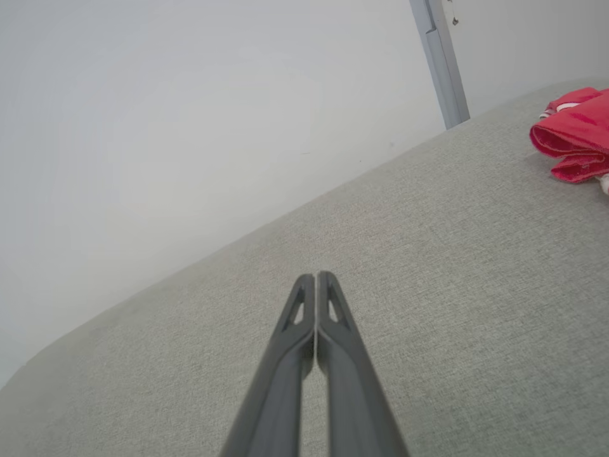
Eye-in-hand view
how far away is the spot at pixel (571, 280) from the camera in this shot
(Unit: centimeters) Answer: 18.1 centimeters
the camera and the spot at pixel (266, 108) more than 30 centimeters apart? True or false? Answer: true
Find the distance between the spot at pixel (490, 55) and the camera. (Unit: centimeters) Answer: 58.9 centimeters
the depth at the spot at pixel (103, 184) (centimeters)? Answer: 57.6 centimeters
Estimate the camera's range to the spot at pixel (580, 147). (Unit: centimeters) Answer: 22.3 centimeters
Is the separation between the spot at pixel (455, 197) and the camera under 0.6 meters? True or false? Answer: true
